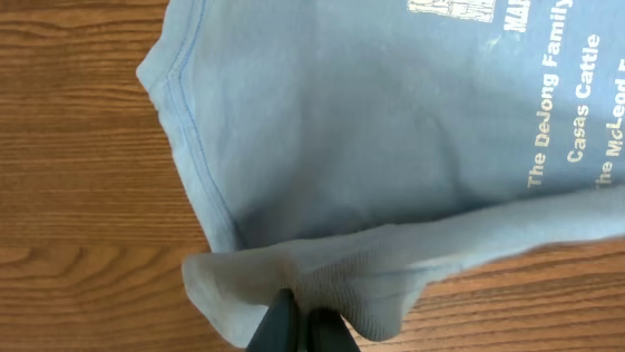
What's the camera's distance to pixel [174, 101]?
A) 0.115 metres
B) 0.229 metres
B) 0.229 metres
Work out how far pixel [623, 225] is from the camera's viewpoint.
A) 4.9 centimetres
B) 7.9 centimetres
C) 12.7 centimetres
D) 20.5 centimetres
D) 20.5 centimetres
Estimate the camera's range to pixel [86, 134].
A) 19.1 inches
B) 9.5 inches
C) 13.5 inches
B) 9.5 inches
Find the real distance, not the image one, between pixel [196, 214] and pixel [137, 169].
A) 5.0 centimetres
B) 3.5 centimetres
A) 5.0 centimetres
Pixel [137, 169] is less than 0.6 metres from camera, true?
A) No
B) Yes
B) Yes
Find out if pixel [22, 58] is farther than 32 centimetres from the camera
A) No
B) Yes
A) No
